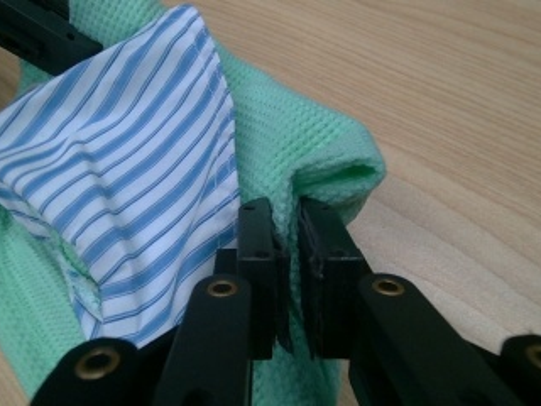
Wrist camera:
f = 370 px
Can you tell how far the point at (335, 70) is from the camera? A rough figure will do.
18 cm
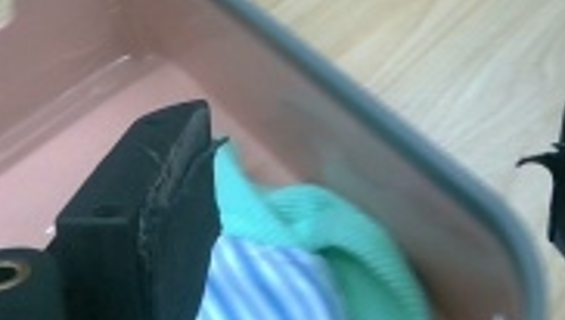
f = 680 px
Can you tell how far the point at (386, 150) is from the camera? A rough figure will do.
20 cm
